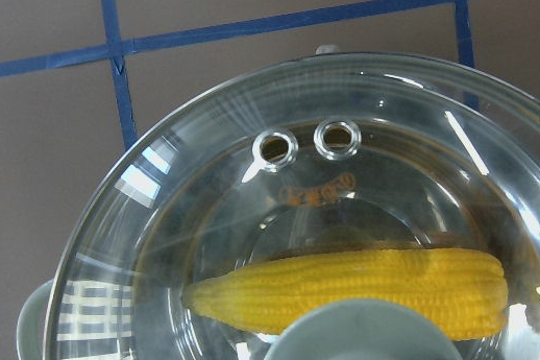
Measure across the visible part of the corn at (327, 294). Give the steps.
Physical size ≈ 16.9 cm
Edges: (183, 294), (507, 294)
Size in the image = 507 - 183 = 324 px
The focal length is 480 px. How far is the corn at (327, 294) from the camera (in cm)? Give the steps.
Depth = focal length * physical size / size in the image = 480 * 16.9 / 324 = 25.0 cm
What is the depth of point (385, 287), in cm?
25.0
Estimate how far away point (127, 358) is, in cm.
22.3
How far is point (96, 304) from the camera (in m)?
0.210
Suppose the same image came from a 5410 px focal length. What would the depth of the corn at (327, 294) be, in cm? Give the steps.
Depth = focal length * physical size / size in the image = 5410 * 16.9 / 324 = 282.2 cm
